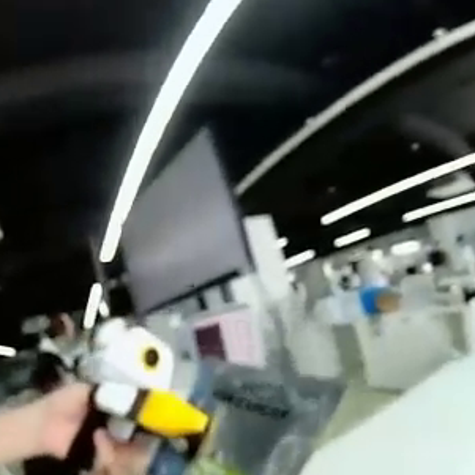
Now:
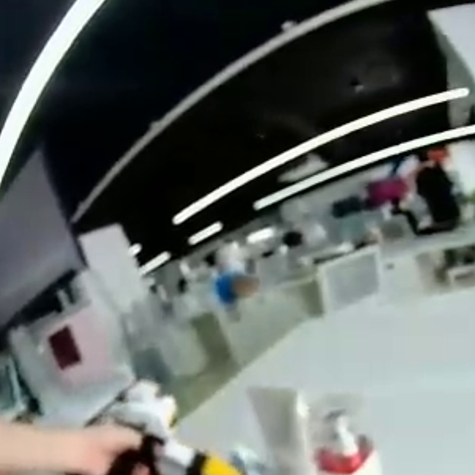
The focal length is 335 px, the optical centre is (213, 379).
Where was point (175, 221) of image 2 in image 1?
[324, 221]
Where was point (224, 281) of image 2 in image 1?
[369, 293]
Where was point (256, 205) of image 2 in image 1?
[405, 218]
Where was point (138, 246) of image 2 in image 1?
[284, 240]
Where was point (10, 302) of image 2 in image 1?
[157, 284]
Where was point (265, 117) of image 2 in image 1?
[419, 127]
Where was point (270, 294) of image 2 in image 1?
[414, 315]
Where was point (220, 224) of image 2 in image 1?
[367, 231]
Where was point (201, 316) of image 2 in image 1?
[341, 324]
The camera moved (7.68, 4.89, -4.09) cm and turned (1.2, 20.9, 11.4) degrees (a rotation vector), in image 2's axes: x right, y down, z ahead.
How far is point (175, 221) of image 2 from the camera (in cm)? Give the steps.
Match in image 1: (324, 221)
Lens distortion: too large to triangulate
Depth ≈ 469.1 cm
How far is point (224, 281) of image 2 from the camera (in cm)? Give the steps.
Match in image 1: (369, 293)
Lens distortion: too large to triangulate
Depth ≈ 312.0 cm
